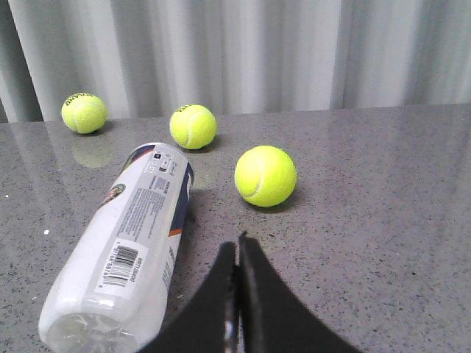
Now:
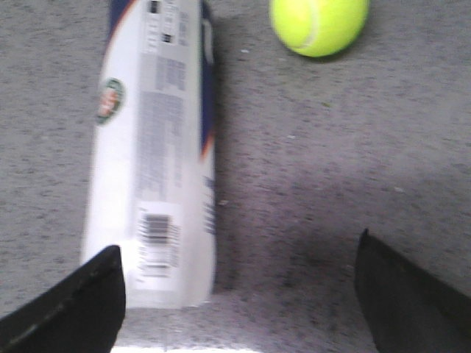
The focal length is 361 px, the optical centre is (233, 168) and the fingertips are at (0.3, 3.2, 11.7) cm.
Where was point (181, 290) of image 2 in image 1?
[132, 305]
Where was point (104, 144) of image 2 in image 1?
[100, 212]
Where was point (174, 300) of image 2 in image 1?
[124, 308]
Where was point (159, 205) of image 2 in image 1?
[131, 243]
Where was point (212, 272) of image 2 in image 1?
[160, 313]
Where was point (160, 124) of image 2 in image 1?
[144, 203]
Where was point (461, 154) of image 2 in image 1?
[376, 266]
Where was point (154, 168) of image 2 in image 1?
[133, 223]
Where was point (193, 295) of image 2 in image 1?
[142, 319]
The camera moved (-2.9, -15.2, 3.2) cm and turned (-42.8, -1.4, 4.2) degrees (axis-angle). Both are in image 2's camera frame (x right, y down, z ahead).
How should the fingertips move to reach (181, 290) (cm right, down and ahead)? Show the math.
Match in image 1: (132, 305)
Lens distortion: small
With the camera's turn undone = (132, 305) rotated by (42.8, 1.4, -4.2) degrees = (142, 29)
Disparity in y = 29 − 290 = -261 px
Pixels from centre = 29 − 168 = -139 px
Depth = (focal length × move down − pixels from centre × move ahead) ÷ disparity = (361 × (-15.2) − (-139) × 3.2) ÷ (-261) = (-5487.2 − (-444.8)) ÷ (-261) = -5042.4 ÷ (-261) = 19.3 cm
Right of the camera = (x − centre x) × depth ÷ focal length = (181 − 233) × 19.3 ÷ 361 = -2.8 cm
Down from the camera = (y − centre y) × depth ÷ focal length = (290 − 168) × 19.3 ÷ 361 = 6.5 cm
Offset = (right, down, depth) − fingertips = (-2.8, 6.5, 19.3) − (0.3, 3.2, 11.7) = (-3.1, 3.3, 7.6) cm
Between the fingers? no
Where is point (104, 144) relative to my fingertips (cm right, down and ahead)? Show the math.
Match in image 1: (100, 212)
Lens distortion: small
With the camera's turn undone = (100, 212) rotated by (42.8, 1.4, -4.2) degrees = (76, -78)
Disparity in y = -78 − 144 = -222 px
Pixels from centre = -78 − 168 = -246 px
Depth = (focal length × move down − pixels from centre × move ahead) ÷ disparity = (361 × (-15.2) − (-246) × 3.2) ÷ (-222) = (-5487.2 − (-787.2)) ÷ (-222) = -4700 ÷ (-222) = 21.2 cm
Right of the camera = (x − centre x) × depth ÷ focal length = (104 − 233) × 21.2 ÷ 361 = -7.6 cm
Down from the camera = (y − centre y) × depth ÷ focal length = (144 − 168) × 21.2 ÷ 361 = -1.4 cm
Offset = (right, down, depth) − fingertips = (-7.6, -1.4, 21.2) − (0.3, 3.2, 11.7) = (-7.9, -4.6, 9.5) cm
Between the fingers? no
